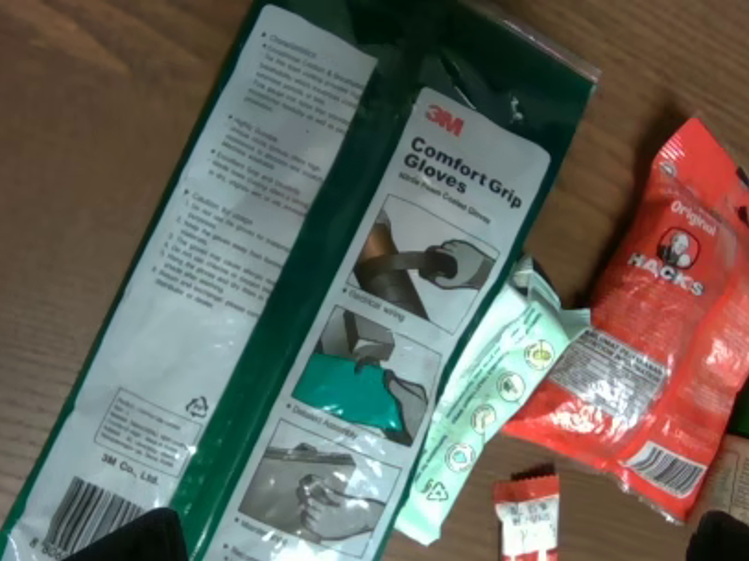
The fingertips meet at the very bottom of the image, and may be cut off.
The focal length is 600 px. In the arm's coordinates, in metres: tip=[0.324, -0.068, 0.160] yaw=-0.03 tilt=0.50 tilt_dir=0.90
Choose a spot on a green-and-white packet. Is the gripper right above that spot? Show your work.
Green-and-white packet: pixel (524, 333)
Going straight down, the gripper lands at: (315, 400)
Gap right in the image ≈ 0.088 m
Gap up in the image ≈ 0.025 m
Image right, in the arm's axes = (cos(yaw), sin(yaw)) = (cos(-0.03), sin(-0.03)) = (1.000, -0.030)
Image up, in the arm's axes = (-sin(yaw), cos(yaw)) = (0.030, 1.000)
Move = gap right × image right + gap up × image up = 0.088 × (1.000, -0.030) + 0.025 × (0.030, 1.000) = (0.089, 0.022) m
Target = tip + move = (0.324, -0.068) + (0.089, 0.022) = (0.413, -0.046) m
Length of the move = √(0.089² + 0.022²) = 0.092 m
Lined up (within 0.02 m)? 0.092 ≥ 0.02, so no
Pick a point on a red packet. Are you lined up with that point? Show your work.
Red packet: pixel (524, 497)
Going straight down, the gripper lands at: (315, 400)
Gap right in the image ≈ 0.101 m
Gap up in the image ≈ -0.055 m
Image right, in the arm's axes = (cos(yaw), sin(yaw)) = (cos(-0.03), sin(-0.03)) = (1.000, -0.030)
Image up, in the arm's axes = (-sin(yaw), cos(yaw)) = (0.030, 1.000)
Move = gap right × image right + gap up × image up = 0.101 × (1.000, -0.030) + (-0.055) × (0.030, 1.000) = (0.099, -0.058) m
Target = tip + move = (0.324, -0.068) + (0.099, -0.058) = (0.423, -0.126) m
Length of the move = √(0.099² + (-0.058)²) = 0.115 m
Lined up (within 0.02 m)? 0.115 ≥ 0.02, so no
